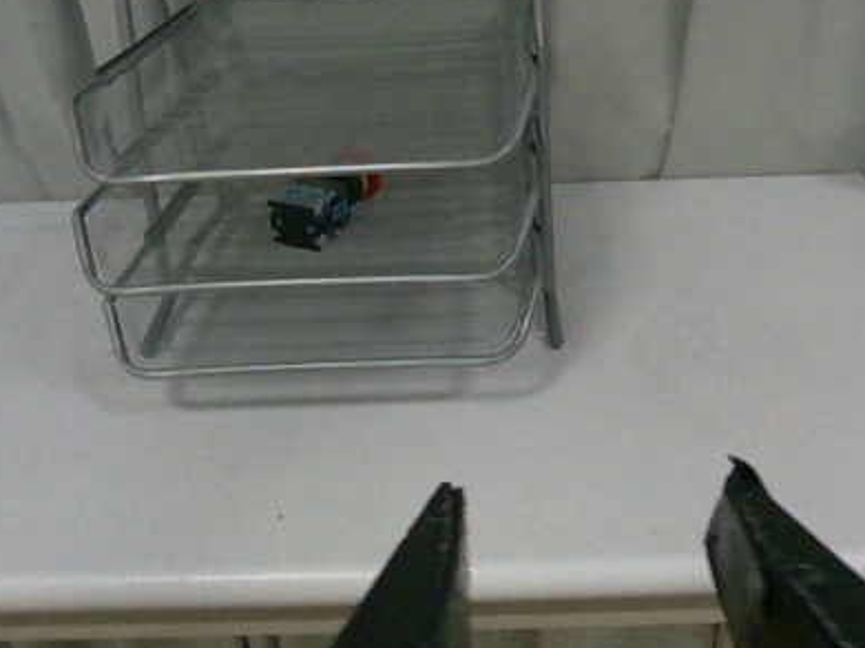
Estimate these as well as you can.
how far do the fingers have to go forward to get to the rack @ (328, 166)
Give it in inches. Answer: ~14.8 inches.
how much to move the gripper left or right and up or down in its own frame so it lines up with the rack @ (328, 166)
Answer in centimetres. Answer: 9.2 centimetres to the left / 10.9 centimetres down.
